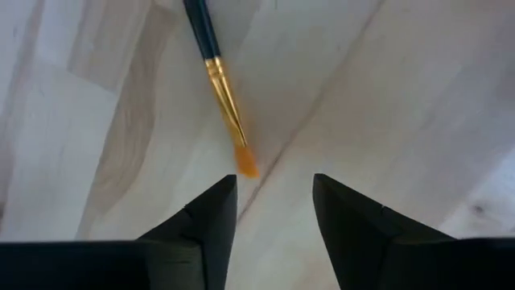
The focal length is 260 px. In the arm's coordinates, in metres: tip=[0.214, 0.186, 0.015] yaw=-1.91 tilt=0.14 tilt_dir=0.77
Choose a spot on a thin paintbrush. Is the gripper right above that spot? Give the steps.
Thin paintbrush: at (247, 165)
Spot straight below the gripper: (283, 166)
Offset right in the image ≈ -0.018 m
Offset up in the image ≈ 0.000 m
Image right, in the arm's axes = (cos(yaw), sin(yaw)) = (cos(-1.91), sin(-1.91)) = (-0.333, -0.943)
Image up, in the arm's axes = (-sin(yaw), cos(yaw)) = (0.943, -0.333)
Move = offset right * image right + offset up * image up = -0.018 * (-0.333, -0.943) + 0.000 * (0.943, -0.333) = (0.006, 0.017) m
Goal = tip + move = (0.214, 0.186) + (0.006, 0.017) = (0.220, 0.203) m
Length of the move = sqrt(0.006^2 + 0.017^2) = 0.018 m
Lined up (within 0.02 m)? 0.018 < 0.02, so yes
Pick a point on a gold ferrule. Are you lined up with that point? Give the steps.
Gold ferrule: at (219, 79)
Spot straight below the gripper: (283, 166)
Offset right in the image ≈ -0.030 m
Offset up in the image ≈ 0.041 m
Image right, in the arm's axes = (cos(yaw), sin(yaw)) = (cos(-1.91), sin(-1.91)) = (-0.333, -0.943)
Image up, in the arm's axes = (-sin(yaw), cos(yaw)) = (0.943, -0.333)
Move = offset right * image right + offset up * image up = -0.030 * (-0.333, -0.943) + 0.041 * (0.943, -0.333) = (0.049, 0.015) m
Goal = tip + move = (0.214, 0.186) + (0.049, 0.015) = (0.263, 0.201) m
Length of the move = sqrt(0.049^2 + 0.015^2) = 0.051 m
Lined up (within 0.02 m)? 0.051 >= 0.02, so no
